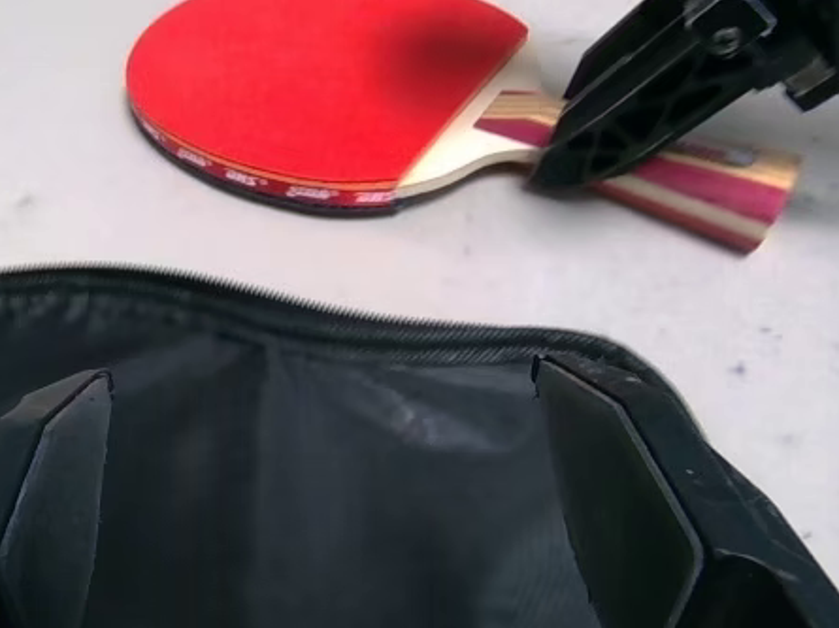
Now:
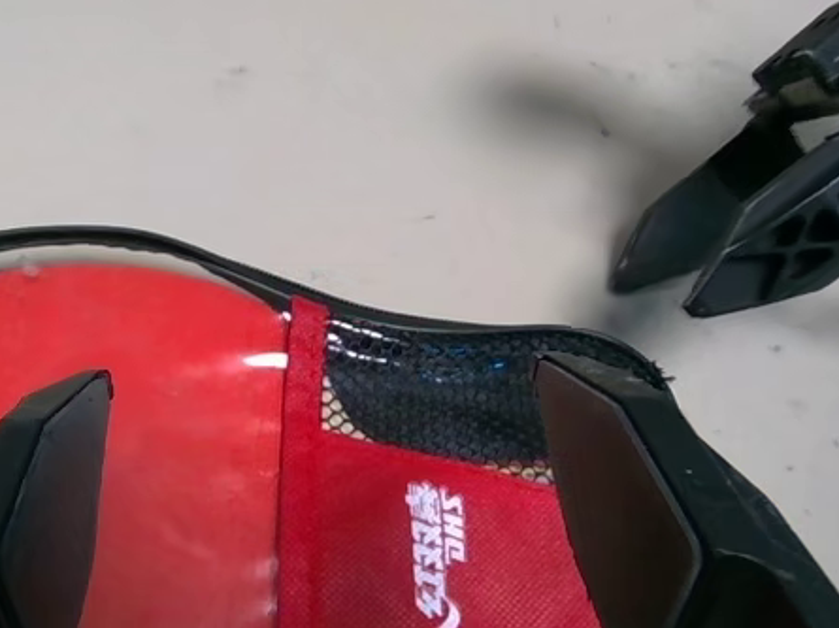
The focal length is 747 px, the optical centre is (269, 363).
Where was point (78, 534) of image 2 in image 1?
on the gripper
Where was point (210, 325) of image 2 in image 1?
hidden
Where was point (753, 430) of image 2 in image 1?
hidden
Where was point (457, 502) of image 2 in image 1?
out of view
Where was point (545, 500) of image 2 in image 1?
out of view
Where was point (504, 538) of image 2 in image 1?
out of view
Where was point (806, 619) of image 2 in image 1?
on the gripper
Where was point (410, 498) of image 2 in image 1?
out of view
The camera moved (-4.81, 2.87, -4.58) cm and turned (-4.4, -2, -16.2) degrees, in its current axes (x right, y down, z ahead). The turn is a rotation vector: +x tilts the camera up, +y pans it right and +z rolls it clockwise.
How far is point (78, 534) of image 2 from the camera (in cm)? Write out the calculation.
In image 1: it moves with the camera, so can't triangulate
Estimated depth ≈ 10.5 cm
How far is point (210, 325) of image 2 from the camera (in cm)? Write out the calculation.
In image 1: hidden, so can't triangulate
Estimated depth ≈ 22.2 cm
